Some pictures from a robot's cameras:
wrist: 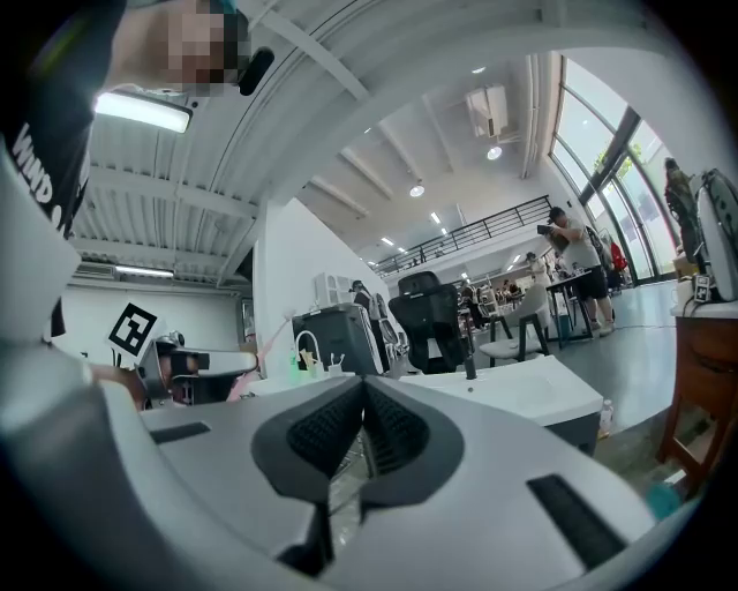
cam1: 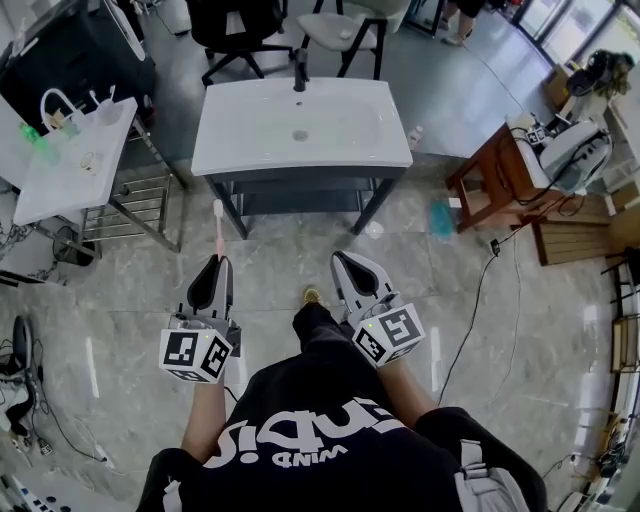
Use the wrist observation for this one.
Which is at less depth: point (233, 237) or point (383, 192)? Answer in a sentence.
Point (233, 237) is closer to the camera.
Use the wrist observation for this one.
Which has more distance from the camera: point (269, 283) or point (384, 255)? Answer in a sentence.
Point (384, 255) sits farther back.
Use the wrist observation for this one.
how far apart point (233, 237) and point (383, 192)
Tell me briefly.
Looks like 5.33 m.
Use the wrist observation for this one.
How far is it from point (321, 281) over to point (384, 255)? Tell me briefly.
4.94 m or so.
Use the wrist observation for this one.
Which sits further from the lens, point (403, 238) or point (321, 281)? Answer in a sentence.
Point (403, 238) is more distant.
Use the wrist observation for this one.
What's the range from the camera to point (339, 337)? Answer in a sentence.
Its depth is about 1.52 m.
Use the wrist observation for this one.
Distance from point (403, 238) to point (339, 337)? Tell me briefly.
Looks like 6.21 m.
